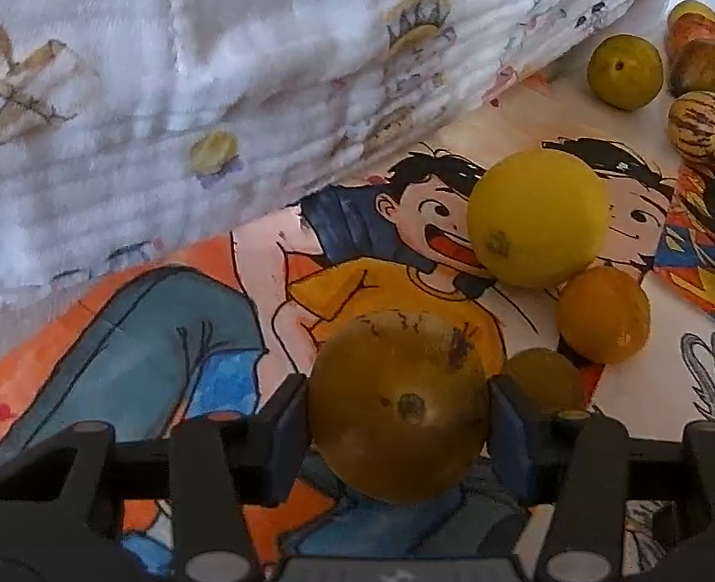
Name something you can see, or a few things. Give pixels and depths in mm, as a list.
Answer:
- large brownish-yellow round fruit (398, 418): 130 mm
- cartoon poster (128, 328): 189 mm

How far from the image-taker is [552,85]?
1.298 feet

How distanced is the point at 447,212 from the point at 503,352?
78mm

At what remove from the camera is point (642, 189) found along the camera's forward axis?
1.071ft

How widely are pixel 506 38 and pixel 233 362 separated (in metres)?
0.177

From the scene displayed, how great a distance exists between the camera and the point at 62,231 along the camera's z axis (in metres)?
0.136

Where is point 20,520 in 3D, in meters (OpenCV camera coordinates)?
(-0.043, 0.030, 0.066)

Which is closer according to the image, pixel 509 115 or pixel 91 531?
pixel 91 531

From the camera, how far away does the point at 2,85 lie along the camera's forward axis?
0.100m

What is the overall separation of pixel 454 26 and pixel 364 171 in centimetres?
8.2

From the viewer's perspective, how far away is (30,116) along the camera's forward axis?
10.8 centimetres

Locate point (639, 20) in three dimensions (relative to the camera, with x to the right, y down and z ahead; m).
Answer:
(0.263, -0.251, 0.494)

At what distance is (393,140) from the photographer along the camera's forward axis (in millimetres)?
234

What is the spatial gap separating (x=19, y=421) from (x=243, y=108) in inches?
4.32

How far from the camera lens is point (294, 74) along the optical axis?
0.501 ft

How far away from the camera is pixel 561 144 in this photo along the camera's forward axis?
34.4 cm

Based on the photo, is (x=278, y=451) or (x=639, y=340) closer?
(x=278, y=451)

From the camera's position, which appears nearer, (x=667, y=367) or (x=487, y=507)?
(x=487, y=507)
